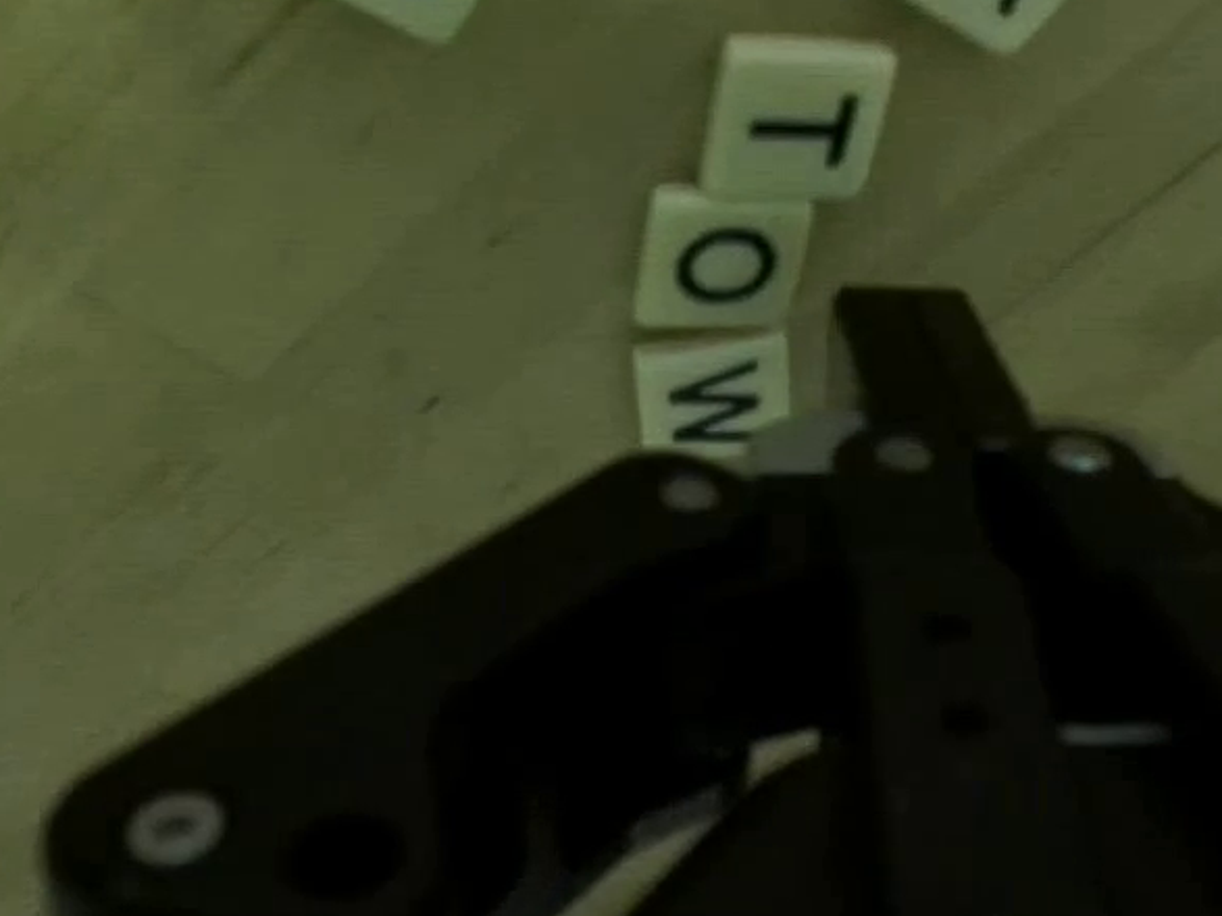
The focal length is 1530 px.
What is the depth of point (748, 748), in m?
0.126
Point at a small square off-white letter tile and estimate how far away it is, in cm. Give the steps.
Position in the image: (804, 88)
Edges: (710, 111), (882, 128)
Apparent size = √((882 − 710)² + (128 − 111)²) = 173 px
Real size ≈ 2.0 cm
Depth = focal length × real size ÷ apparent size = 1530 × 2.0 ÷ 173 = 17.7 cm
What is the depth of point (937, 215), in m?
0.180
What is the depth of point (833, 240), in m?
0.180
